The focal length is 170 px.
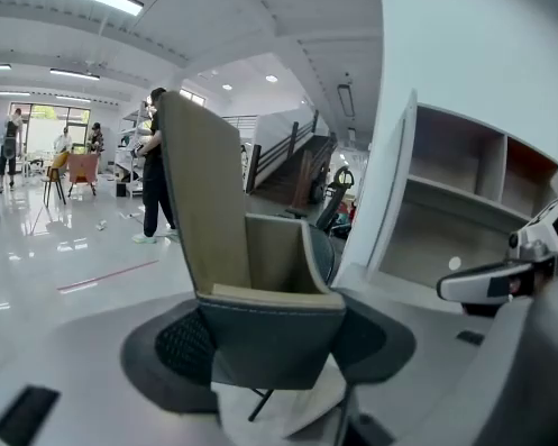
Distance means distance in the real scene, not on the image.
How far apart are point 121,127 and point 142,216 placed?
259.7 centimetres

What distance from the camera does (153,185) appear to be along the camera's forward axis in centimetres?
140.4

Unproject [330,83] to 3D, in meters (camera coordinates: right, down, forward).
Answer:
(0.957, -2.477, 2.424)

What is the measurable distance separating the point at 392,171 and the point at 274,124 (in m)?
4.550

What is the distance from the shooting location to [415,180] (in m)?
0.383

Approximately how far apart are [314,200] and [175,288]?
13.389 ft

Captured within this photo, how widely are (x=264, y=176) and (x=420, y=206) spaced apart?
4304mm

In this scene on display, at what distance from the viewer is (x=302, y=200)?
3.719 metres

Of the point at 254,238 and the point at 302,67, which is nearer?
the point at 254,238

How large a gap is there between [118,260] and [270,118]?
4.407 metres

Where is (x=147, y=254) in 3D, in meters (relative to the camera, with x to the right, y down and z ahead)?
(-1.320, 0.340, 1.448)

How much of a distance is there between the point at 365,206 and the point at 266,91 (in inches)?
204.96

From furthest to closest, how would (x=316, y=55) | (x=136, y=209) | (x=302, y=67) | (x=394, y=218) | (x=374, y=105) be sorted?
(x=374, y=105) → (x=136, y=209) → (x=302, y=67) → (x=316, y=55) → (x=394, y=218)

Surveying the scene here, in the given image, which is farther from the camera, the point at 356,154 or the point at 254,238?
the point at 356,154

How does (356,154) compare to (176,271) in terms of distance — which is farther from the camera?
(356,154)

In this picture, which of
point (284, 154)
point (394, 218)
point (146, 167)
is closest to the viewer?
point (394, 218)

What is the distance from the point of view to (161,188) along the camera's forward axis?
148.0cm

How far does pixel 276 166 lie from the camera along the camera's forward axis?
4828 mm

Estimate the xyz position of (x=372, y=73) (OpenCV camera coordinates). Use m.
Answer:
(1.451, -2.231, 1.848)

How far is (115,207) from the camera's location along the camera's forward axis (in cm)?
214.9

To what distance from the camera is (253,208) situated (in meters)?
3.308

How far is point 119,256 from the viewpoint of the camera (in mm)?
1249

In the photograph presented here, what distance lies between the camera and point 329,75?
2.216m
